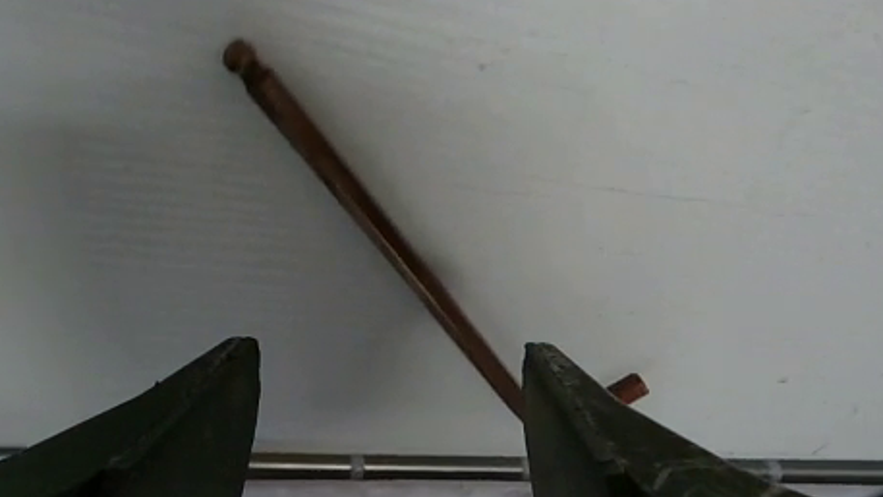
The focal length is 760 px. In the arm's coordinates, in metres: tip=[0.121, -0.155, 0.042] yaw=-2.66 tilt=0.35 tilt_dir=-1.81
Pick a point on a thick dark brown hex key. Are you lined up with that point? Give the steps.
Thick dark brown hex key: pixel (263, 86)
Going straight down, the gripper lands at: (358, 263)
Offset right in the picture: about -0.017 m
Offset up in the picture: about 0.046 m
Picture right, in the arm's axes = (cos(yaw), sin(yaw)) = (cos(-2.66), sin(-2.66)) = (-0.886, -0.463)
Picture up, in the arm's axes = (-sin(yaw), cos(yaw)) = (0.463, -0.886)
Move = offset right * picture right + offset up * picture up = -0.017 * (-0.886, -0.463) + 0.046 * (0.463, -0.886) = (0.036, -0.033) m
Target = tip + move = (0.121, -0.155) + (0.036, -0.033) = (0.157, -0.188) m
Distance to move = sqrt(0.036^2 + (-0.033)^2) = 0.049 m
Lined up (within 0.02 m)? 0.049 >= 0.02, so no
